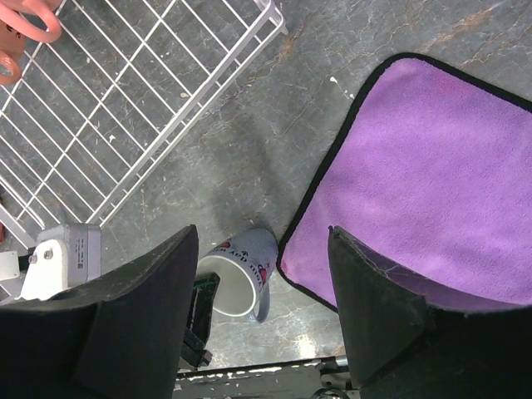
Question: Viewing this photo on a small screen that starts at the top and scrolls down, which of the orange mug at (51, 36) or the handle at (253, 317) comes into view first?
Answer: the orange mug

Question: Going from the bottom of the image toward the top, which do you get to later: the orange mug at (51, 36) or the cup at (243, 261)?
Answer: the orange mug

